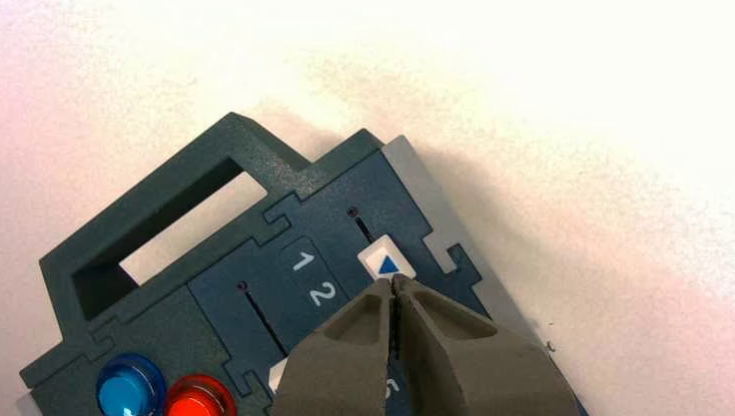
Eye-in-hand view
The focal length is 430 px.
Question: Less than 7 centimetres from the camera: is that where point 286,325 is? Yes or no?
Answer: No.

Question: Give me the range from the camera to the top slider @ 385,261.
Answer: It's 15.9 centimetres away.

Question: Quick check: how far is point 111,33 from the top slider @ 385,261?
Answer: It comes to 25.2 centimetres.

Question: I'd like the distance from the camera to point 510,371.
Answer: I'd estimate 7.5 centimetres.

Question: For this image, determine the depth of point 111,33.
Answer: That's 27.9 centimetres.

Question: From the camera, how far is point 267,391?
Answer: 17.4 centimetres from the camera.

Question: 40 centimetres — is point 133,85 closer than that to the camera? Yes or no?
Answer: Yes.

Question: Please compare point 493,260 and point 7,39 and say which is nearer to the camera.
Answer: That's point 493,260.

